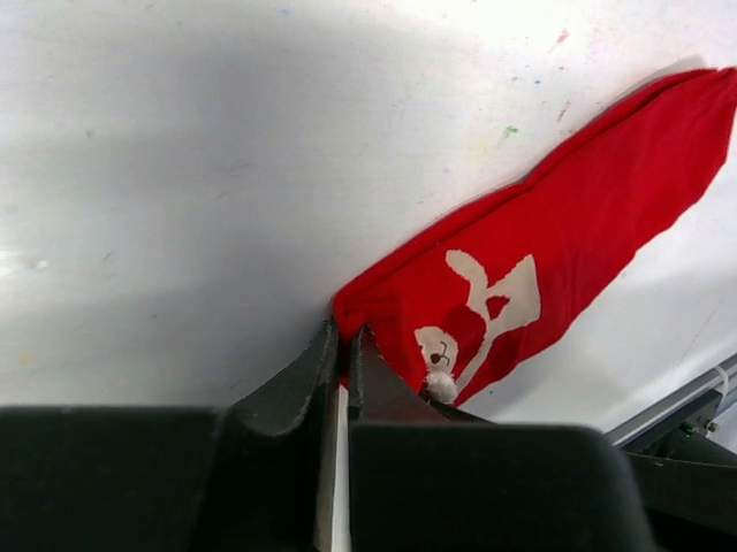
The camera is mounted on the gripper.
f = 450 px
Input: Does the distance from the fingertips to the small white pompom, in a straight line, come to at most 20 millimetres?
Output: No
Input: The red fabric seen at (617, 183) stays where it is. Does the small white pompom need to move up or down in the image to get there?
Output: up
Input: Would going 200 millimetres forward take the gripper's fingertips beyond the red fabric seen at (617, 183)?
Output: Yes
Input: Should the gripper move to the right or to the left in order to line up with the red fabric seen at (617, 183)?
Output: right
